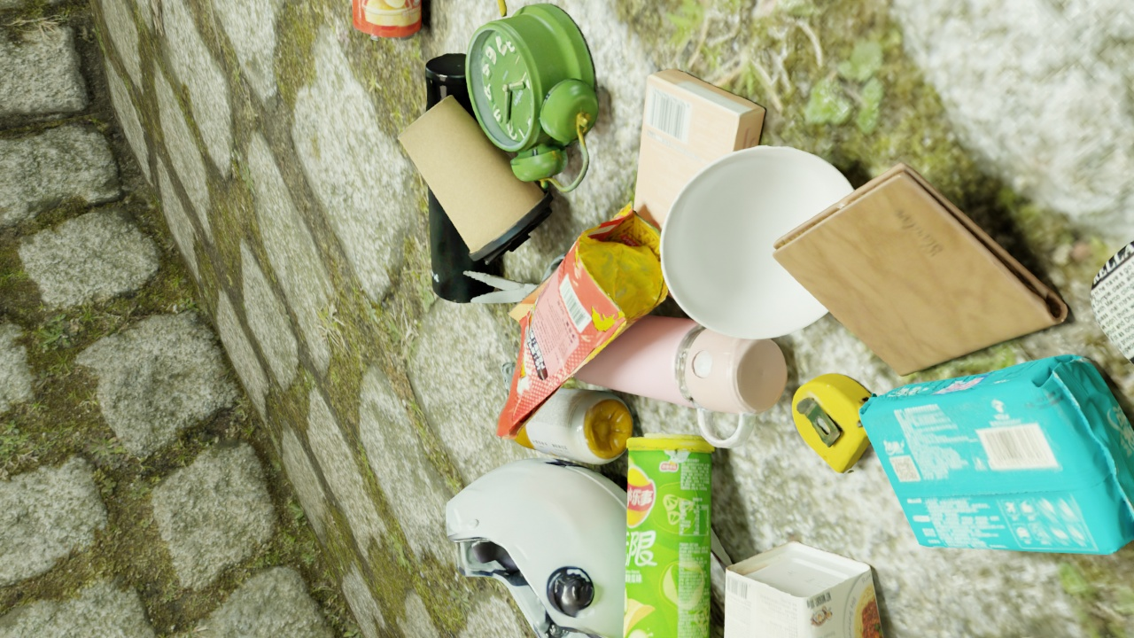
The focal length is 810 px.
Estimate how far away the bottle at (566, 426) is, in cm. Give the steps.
Edge pixels: (522, 424), (625, 449)
Physical span across the line of sight ≈ 10.6 cm
Apparent span = √((625 − 522)² + (449 − 424)²) = 106 px
Depth = focal length × physical span ÷ apparent span = 810 × 10.6 ÷ 106 = 81.0 cm
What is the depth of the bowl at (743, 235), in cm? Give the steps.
Edge pixels: (755, 146), (755, 340)
Physical span across the line of sight ≈ 11.9 cm
Apparent span = 340 − 146 = 194 px
Depth = focal length × physical span ÷ apparent span = 810 × 11.9 ÷ 194 = 49.7 cm
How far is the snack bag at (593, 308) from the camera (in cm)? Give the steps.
Edge pixels: (497, 429), (663, 276)
Physical span across the line of sight ≈ 17.8 cm
Apparent span = √((663 − 497)² + (429 − 276)²) = 226 px
Depth = focal length × physical span ÷ apparent span = 810 × 17.8 ÷ 226 = 63.8 cm
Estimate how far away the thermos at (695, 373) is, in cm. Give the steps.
Edge pixels: (622, 333), (773, 406)
Physical span across the line of sight ≈ 12.9 cm
Apparent span = √((773 − 622)² + (406 − 333)²) = 168 px
Depth = focal length × physical span ÷ apparent span = 810 × 12.9 ÷ 168 = 62.2 cm
